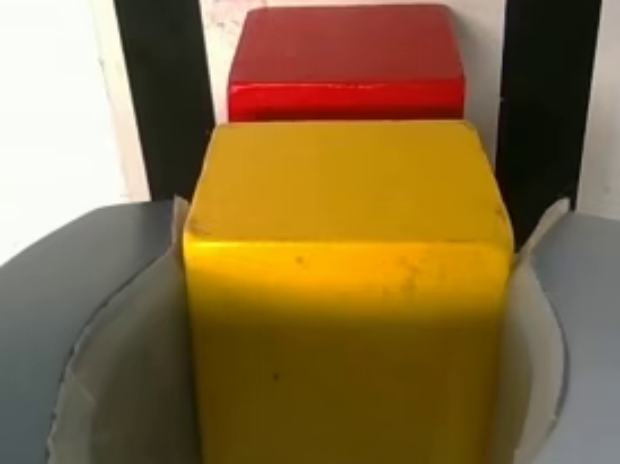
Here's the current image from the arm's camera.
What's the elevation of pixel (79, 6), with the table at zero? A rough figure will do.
0 inches

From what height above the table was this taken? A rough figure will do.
7 inches

